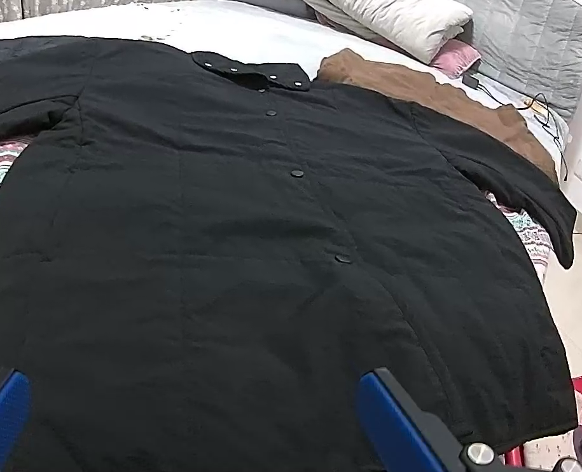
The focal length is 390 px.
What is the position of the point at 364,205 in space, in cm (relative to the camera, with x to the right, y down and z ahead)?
(7.4, -3.0, 38.6)

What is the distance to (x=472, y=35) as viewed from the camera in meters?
1.63

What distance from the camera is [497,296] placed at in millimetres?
334

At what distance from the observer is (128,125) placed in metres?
0.40

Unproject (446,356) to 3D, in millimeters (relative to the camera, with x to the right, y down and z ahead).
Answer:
(113, 80, 254)

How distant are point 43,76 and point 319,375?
1.621 feet

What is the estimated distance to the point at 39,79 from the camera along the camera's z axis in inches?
16.17

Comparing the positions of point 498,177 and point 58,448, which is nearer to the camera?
point 58,448

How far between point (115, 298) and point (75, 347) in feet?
0.14

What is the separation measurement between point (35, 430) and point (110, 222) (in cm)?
17.2

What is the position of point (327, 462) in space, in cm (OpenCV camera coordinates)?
(2.4, 11.0, 17.2)

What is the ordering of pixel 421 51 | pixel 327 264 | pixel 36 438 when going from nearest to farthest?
pixel 36 438 < pixel 327 264 < pixel 421 51

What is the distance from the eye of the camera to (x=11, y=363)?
169 mm

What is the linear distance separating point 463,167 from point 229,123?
347 millimetres

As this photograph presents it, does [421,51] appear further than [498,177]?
Yes

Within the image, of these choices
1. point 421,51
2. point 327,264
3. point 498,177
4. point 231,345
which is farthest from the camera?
point 421,51

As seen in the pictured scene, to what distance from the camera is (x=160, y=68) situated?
517 mm

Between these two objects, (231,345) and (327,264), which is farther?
(327,264)

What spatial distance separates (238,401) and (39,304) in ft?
0.45

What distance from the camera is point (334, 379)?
209mm

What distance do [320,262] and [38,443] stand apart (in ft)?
0.74

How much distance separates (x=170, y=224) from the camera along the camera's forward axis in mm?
292

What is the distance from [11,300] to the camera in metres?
0.20
